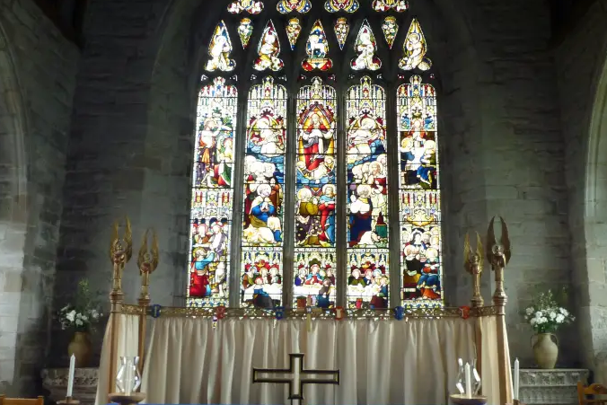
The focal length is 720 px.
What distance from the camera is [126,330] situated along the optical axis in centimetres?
653

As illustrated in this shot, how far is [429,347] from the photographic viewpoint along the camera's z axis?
6.62 metres

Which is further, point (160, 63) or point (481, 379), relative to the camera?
point (160, 63)

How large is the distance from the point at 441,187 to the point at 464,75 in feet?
4.68

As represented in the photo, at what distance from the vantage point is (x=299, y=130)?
30.8ft

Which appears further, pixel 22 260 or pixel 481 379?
pixel 22 260

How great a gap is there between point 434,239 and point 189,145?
330 centimetres

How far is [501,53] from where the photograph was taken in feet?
28.7

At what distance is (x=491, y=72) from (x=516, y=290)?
8.74 feet

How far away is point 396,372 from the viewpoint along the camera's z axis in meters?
6.62

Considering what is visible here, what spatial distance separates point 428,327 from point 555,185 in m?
2.76

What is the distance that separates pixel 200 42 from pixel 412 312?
4.93 meters

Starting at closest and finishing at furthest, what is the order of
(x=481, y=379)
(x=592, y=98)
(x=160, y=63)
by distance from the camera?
(x=481, y=379)
(x=592, y=98)
(x=160, y=63)

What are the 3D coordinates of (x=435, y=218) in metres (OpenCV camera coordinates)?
(1.65, 0.20, 8.94)

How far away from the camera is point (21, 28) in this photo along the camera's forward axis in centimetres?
771

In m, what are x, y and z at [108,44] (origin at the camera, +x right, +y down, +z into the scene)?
(-2.42, -1.96, 9.00)

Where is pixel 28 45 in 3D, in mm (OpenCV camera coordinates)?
(-2971, -1699, 7869)

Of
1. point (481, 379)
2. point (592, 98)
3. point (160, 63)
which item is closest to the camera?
point (481, 379)

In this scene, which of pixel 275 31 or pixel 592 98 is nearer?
pixel 592 98

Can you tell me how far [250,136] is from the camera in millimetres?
9395

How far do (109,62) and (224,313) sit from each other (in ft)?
12.7

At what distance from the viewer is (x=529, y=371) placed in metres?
7.35

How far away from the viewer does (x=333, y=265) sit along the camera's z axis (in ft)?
29.1
